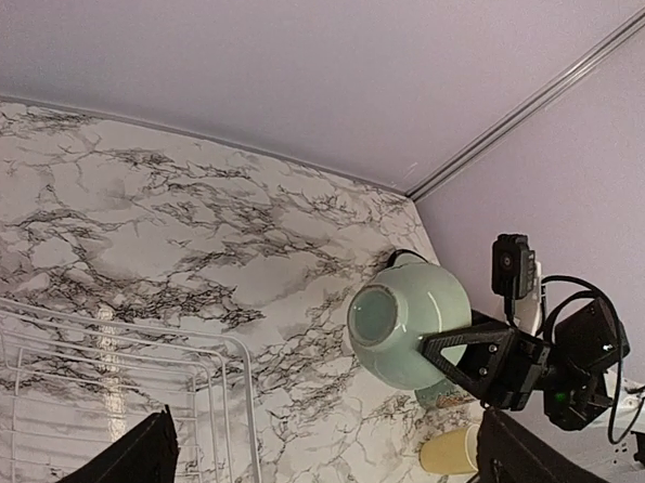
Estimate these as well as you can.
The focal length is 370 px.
The picture puts the surface at (149,240) at a depth of 0.440 metres.
The surface at (534,125) sits 0.778 metres from the camera.
The small pale green bowl at pixel (400,318) sits 0.266 metres from the camera.
Looking through the camera, the surface at (435,292) is about 0.280 metres away.
Between the surface at (149,240) and the small pale green bowl at pixel (400,318), the distance is 0.339 metres.
Looking through the camera, the surface at (209,475) is about 0.334 metres away.
